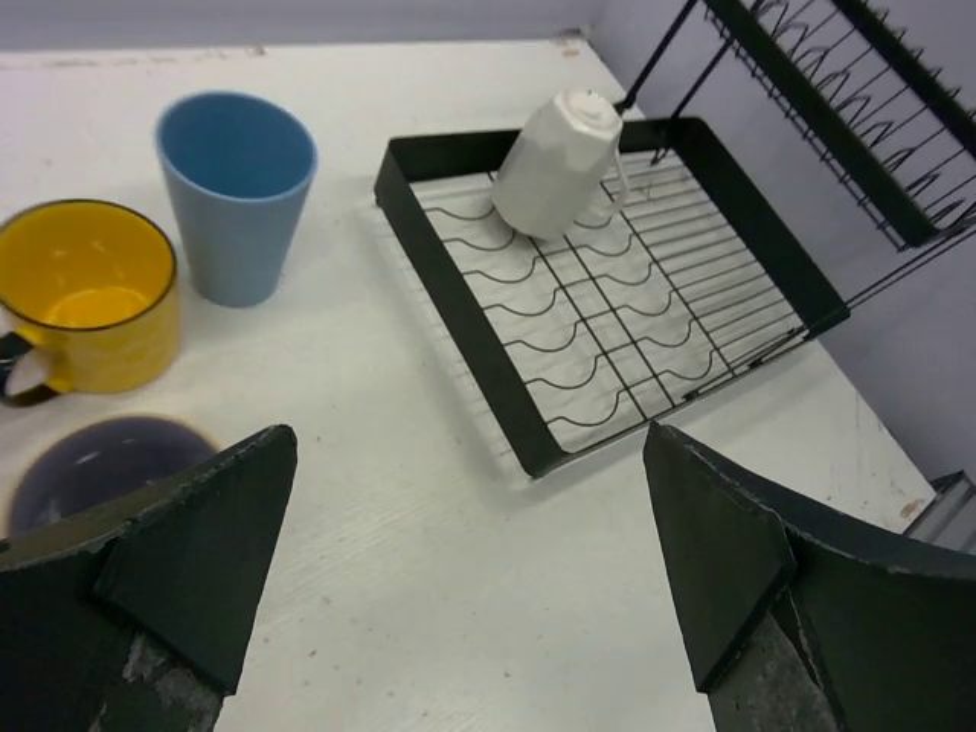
Operator: If you swept your gaze across the photo from one side edge to the other, which edge, right or left, should you start from to reach the blue tumbler as late as possible?
Robot: right
Operator: Along the camera's left-right direction, which way would the white cup have to move to get closer to the blue tumbler: right or left?
Robot: left
Operator: Would the white cup survive a crop that discards everything to the left of the gripper?
Robot: yes
